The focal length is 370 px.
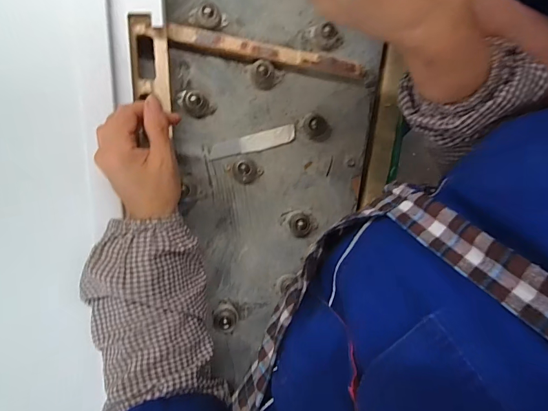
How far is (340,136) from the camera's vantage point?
1.514 ft

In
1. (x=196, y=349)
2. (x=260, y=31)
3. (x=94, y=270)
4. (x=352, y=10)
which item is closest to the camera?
(x=352, y=10)

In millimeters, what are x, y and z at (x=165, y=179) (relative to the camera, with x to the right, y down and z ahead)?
(-98, -23, 335)

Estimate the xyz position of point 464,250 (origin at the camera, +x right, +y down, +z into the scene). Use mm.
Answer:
(122, 29, 239)

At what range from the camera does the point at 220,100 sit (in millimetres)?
444

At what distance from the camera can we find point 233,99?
445 mm

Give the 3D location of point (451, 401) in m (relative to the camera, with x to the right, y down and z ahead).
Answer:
(0.090, 0.100, 0.190)

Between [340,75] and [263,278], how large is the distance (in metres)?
0.263

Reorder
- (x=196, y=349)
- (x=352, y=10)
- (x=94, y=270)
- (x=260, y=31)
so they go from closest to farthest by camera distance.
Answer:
(x=352, y=10) → (x=94, y=270) → (x=196, y=349) → (x=260, y=31)

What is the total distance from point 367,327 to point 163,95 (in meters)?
0.310

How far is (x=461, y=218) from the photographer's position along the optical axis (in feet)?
0.817

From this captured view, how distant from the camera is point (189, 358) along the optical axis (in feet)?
1.179

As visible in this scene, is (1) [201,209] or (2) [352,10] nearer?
(2) [352,10]

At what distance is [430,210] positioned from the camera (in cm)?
26.9

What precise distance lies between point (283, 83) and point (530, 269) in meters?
0.331

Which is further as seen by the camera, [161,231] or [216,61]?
[216,61]

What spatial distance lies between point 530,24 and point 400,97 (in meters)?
0.110

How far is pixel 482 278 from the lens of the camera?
0.225 meters

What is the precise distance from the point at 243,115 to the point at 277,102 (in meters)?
0.043

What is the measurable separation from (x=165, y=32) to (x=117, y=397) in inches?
14.36

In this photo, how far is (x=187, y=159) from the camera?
447 millimetres

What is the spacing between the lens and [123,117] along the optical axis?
1.063 feet

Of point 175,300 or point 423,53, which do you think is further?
point 175,300
